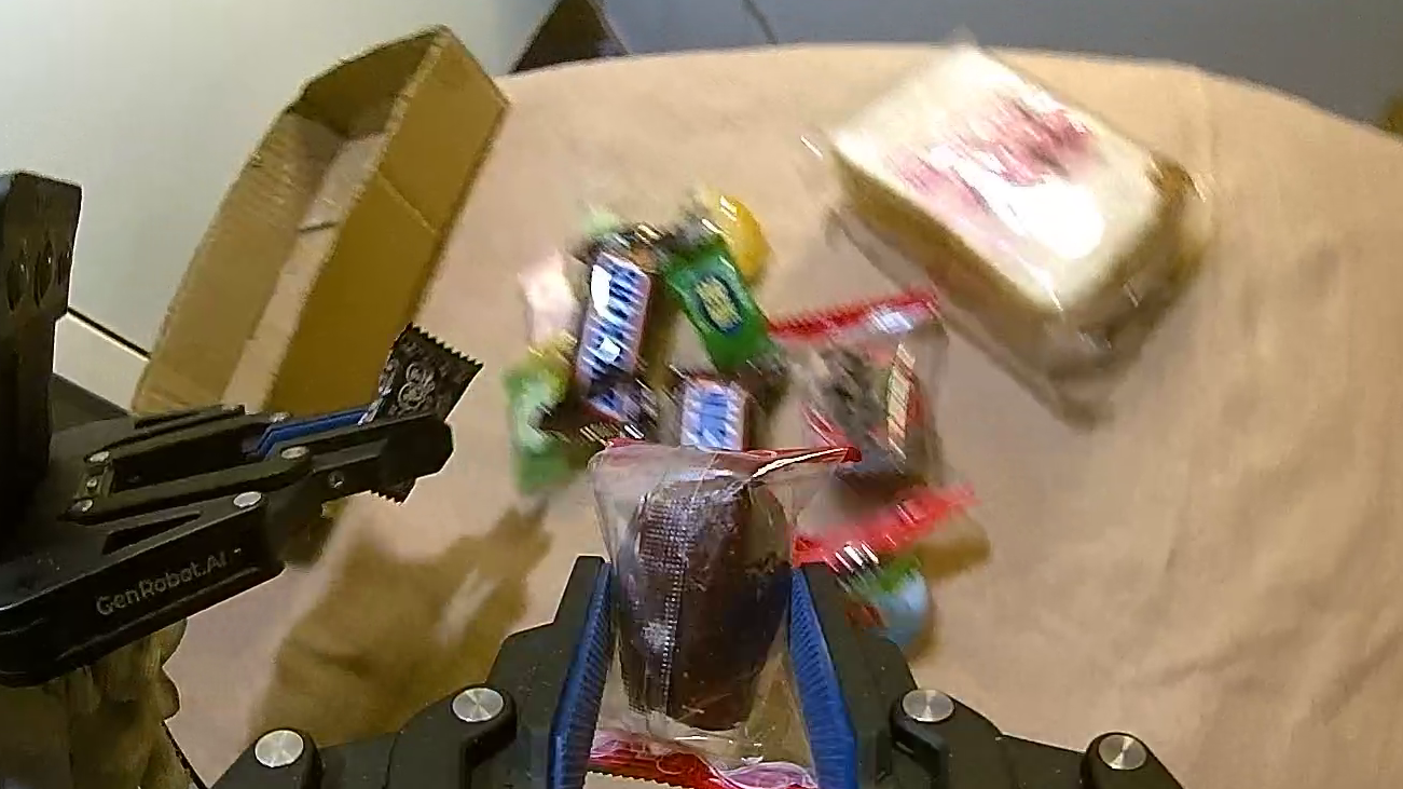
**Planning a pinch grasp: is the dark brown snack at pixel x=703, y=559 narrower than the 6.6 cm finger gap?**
yes

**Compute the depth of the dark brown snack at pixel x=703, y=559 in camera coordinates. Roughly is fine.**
Approximately 11 cm.

